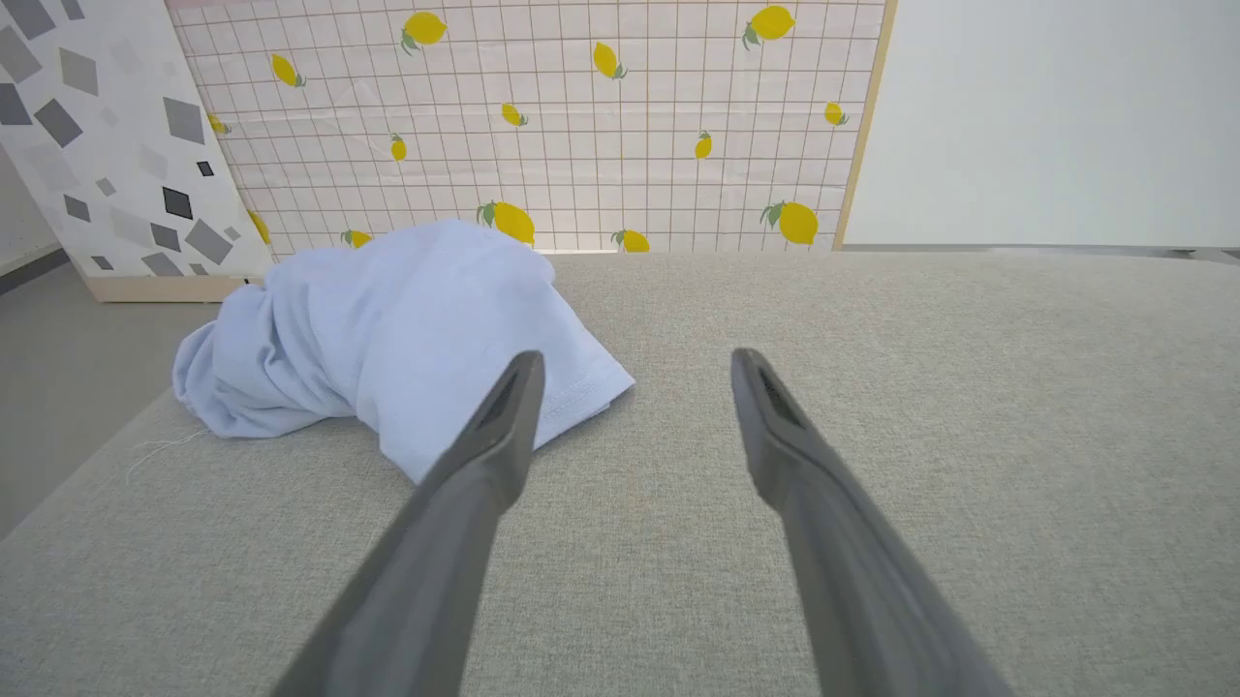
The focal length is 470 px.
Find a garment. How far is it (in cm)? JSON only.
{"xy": [387, 330], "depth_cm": 25.8}
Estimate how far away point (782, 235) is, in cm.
99.6
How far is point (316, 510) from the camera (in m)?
0.237
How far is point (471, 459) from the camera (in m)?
0.076
